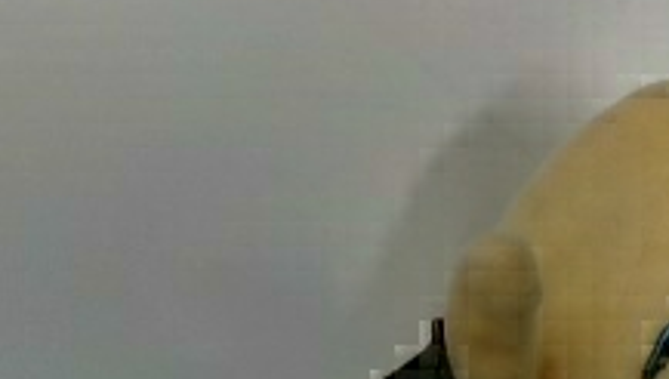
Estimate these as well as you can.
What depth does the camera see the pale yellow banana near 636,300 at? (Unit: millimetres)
142
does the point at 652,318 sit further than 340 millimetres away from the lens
no
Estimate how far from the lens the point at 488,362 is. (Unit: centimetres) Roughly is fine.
14
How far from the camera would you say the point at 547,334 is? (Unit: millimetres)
143
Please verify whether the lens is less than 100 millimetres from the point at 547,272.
no
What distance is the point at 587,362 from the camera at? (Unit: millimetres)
141
